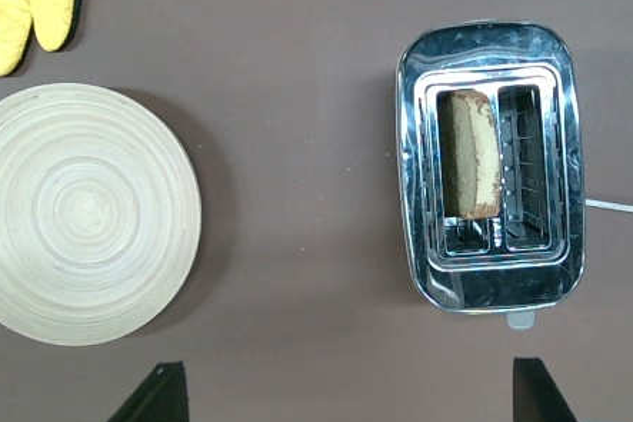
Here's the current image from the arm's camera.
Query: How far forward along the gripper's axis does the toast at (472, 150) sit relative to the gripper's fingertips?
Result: ~11.0 inches.
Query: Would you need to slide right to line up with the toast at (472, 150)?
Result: Yes.
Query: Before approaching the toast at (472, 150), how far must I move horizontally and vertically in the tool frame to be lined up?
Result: Right 3.2 inches, up 1.6 inches.
